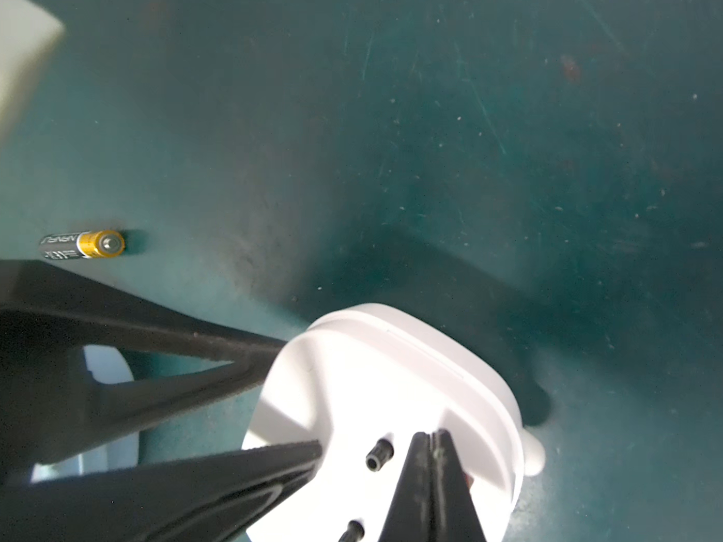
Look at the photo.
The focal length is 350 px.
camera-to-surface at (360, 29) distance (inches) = 6
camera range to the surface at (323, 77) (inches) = 6
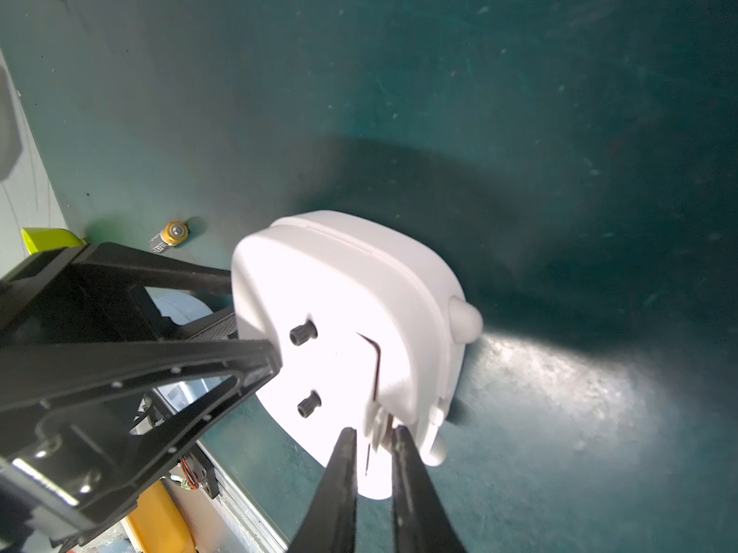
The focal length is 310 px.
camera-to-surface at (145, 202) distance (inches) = 10
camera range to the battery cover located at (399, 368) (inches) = 4
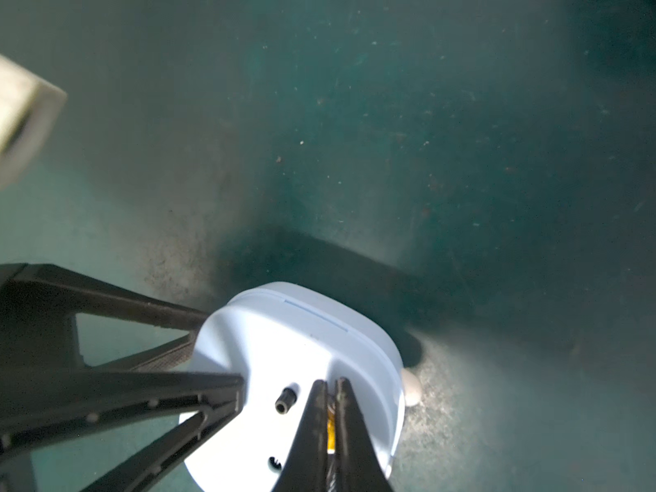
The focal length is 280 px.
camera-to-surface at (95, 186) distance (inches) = 7
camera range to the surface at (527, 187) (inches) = 4
